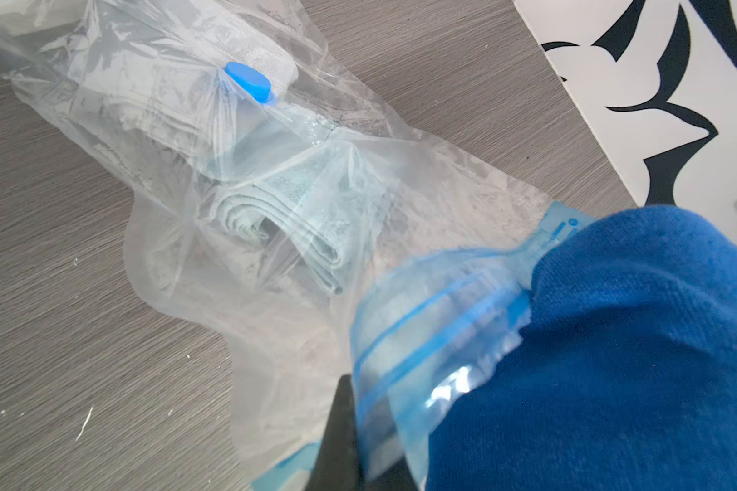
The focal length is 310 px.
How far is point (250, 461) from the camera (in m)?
0.264
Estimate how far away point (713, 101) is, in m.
0.390
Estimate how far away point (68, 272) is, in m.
0.264
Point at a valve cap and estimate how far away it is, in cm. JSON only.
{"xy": [247, 82], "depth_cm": 26.0}
